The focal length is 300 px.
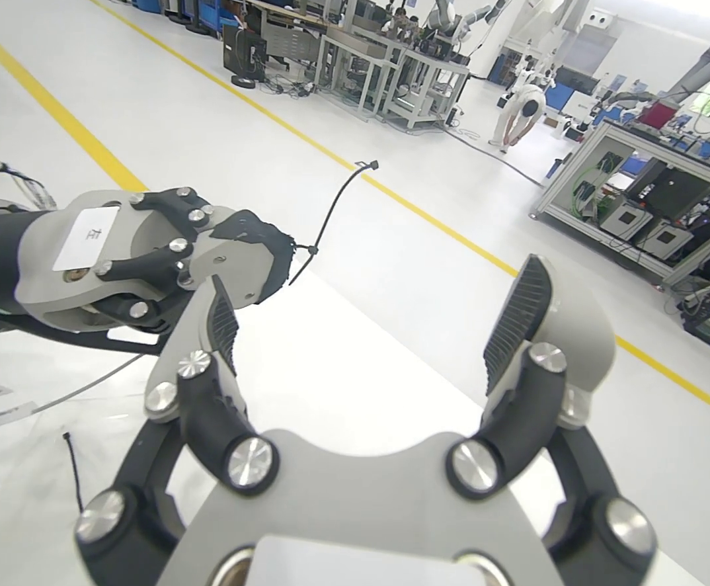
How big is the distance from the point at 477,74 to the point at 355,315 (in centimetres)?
684.0

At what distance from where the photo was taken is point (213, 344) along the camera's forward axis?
0.092 metres

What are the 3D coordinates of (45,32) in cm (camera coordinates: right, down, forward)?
(-272.8, -229.9, 239.6)

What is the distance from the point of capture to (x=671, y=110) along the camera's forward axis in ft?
6.695

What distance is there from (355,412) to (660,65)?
623.2cm

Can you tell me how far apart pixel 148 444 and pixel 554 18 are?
683.3 centimetres

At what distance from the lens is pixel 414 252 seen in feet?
6.028

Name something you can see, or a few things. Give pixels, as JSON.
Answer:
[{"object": "zip tie", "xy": [328, 209]}]

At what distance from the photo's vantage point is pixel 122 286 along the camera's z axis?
0.474 feet

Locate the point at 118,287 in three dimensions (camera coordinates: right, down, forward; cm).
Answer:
(-11.2, -0.4, 14.4)

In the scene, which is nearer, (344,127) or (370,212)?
(370,212)

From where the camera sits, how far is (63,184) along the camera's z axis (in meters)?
1.392

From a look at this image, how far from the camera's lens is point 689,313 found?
2118 millimetres

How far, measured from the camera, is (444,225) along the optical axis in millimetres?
2171

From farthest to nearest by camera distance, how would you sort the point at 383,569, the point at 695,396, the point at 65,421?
the point at 695,396, the point at 65,421, the point at 383,569

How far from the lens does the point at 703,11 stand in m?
3.187

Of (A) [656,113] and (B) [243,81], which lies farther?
(B) [243,81]

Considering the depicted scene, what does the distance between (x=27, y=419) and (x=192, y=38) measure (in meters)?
5.040
